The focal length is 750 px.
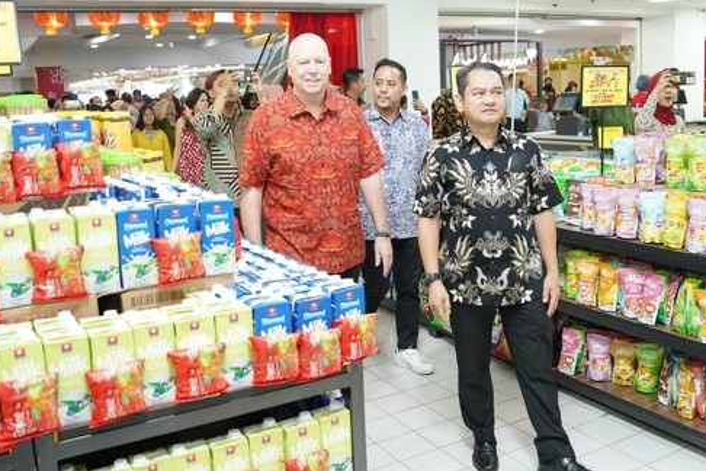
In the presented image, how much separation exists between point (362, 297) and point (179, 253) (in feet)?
1.92

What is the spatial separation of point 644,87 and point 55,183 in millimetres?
6704

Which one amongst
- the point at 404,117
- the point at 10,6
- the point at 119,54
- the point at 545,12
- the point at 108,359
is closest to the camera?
the point at 108,359

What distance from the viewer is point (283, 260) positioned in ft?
9.30

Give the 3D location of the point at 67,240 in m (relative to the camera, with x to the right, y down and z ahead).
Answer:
(-0.84, 0.01, 2.21)

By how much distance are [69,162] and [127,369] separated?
77 centimetres

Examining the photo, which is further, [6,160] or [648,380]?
[648,380]

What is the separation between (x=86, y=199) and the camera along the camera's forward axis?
270 cm

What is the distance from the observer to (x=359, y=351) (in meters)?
2.33

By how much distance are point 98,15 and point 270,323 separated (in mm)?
6553

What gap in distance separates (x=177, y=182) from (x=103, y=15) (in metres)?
5.63

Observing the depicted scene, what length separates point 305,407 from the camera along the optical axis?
2508 mm

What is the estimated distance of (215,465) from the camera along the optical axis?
7.20 feet

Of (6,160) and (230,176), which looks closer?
(6,160)

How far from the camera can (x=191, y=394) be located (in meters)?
2.11

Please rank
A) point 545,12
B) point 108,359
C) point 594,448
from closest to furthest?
point 108,359 → point 594,448 → point 545,12

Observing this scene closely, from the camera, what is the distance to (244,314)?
7.20ft

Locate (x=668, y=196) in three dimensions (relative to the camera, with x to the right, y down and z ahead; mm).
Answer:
(1448, -176, 3449)

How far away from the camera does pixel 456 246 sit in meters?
3.14

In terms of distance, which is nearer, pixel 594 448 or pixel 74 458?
pixel 74 458

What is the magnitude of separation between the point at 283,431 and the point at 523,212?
4.58ft

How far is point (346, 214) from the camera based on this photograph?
3.57m

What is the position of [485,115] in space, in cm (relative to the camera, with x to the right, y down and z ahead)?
(52, -47, 297)
